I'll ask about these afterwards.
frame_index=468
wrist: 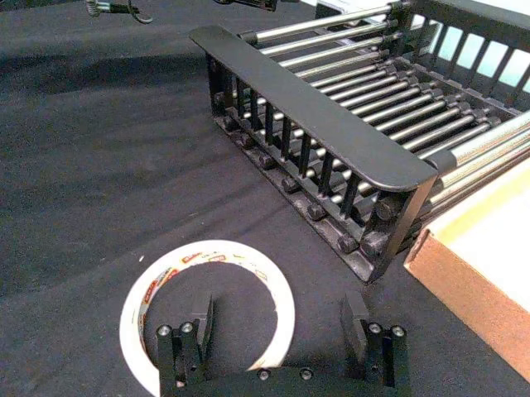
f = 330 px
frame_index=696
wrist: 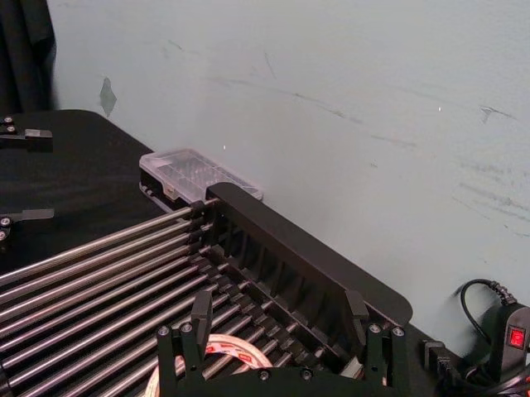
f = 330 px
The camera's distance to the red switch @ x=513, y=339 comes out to 245 mm.
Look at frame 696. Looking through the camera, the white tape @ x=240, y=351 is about 255 mm away.
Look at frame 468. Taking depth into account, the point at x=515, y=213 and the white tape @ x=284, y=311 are 193 mm apart.
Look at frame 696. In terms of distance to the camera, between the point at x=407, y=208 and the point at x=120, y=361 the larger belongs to the point at x=407, y=208.
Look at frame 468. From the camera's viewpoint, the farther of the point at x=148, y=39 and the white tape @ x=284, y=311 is the point at x=148, y=39.
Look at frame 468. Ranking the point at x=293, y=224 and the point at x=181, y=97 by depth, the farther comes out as the point at x=181, y=97.
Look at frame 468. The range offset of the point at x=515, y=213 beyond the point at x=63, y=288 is 43 mm.
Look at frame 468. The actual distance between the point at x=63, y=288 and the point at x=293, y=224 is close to 152 mm.
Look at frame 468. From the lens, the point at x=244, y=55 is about 225 mm away.
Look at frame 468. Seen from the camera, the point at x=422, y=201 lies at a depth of 151 mm.
